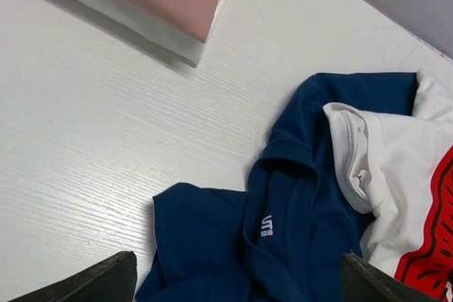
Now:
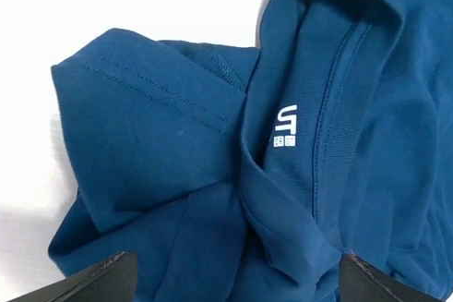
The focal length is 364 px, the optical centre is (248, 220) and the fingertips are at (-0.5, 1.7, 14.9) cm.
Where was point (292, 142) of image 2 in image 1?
[271, 233]
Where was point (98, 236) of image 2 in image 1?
[164, 288]
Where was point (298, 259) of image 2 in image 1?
[284, 294]
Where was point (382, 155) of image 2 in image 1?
[325, 243]
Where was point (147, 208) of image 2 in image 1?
[192, 274]
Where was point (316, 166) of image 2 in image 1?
[287, 246]
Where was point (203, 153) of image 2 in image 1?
[222, 245]
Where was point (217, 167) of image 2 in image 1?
[229, 253]
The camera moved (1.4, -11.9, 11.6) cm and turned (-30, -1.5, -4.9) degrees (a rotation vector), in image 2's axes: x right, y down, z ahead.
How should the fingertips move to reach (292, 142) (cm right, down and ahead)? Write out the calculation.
Match in image 1: (271, 233)
Lens distortion: small
Corrected for the turn = (271, 233) rotated by (30, 1.5, 4.9) degrees = (292, 30)
Disparity in y = 30 - 142 = -112 px
Pixels from centre = 30 - 220 = -190 px
Depth = (focal length * move down - pixels from centre * move ahead) / disparity = (364 * (-11.9) - (-190) * 11.6) / (-112) = (-4331.6 - (-2204)) / (-112) = -2127.6 / (-112) = 19.0 cm
Right of the camera = (x - centre x) * depth / focal length = (292 - 248) * 19.0 / 364 = 2.3 cm
Down from the camera = (y - centre y) * depth / focal length = (142 - 220) * 19.0 / 364 = -4.1 cm
Offset = (right, down, depth) - fingertips = (2.3, -4.1, 19.0) - (-0.5, 1.7, 14.9) = (2.8, -5.8, 4.1) cm
Between the fingers? no
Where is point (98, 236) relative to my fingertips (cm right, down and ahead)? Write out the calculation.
Match in image 1: (164, 288)
Lens distortion: small
Corrected for the turn = (164, 288) rotated by (30, 1.5, 4.9) degrees = (173, 84)
Disparity in y = 84 - 236 = -152 px
Pixels from centre = 84 - 220 = -136 px
Depth = (focal length * move down - pixels from centre * move ahead) / disparity = (364 * (-11.9) - (-136) * 11.6) / (-152) = (-4331.6 - (-1577.6)) / (-152) = -2754 / (-152) = 18.1 cm
Right of the camera = (x - centre x) * depth / focal length = (98 - 248) * 18.1 / 364 = -7.5 cm
Down from the camera = (y - centre y) * depth / focal length = (236 - 220) * 18.1 / 364 = 0.8 cm
Offset = (right, down, depth) - fingertips = (-7.5, 0.8, 18.1) - (-0.5, 1.7, 14.9) = (-7.0, -0.9, 3.2) cm
Between the fingers? no
